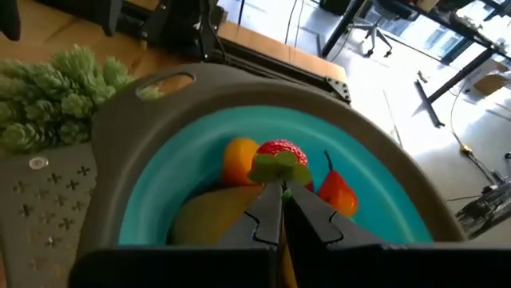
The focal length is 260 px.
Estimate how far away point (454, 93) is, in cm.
339.5
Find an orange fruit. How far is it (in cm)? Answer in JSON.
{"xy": [242, 148], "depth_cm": 16.4}
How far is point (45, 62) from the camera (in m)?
0.367
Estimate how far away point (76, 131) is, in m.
0.193
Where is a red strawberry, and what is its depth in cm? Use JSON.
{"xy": [275, 146], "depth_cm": 12.2}
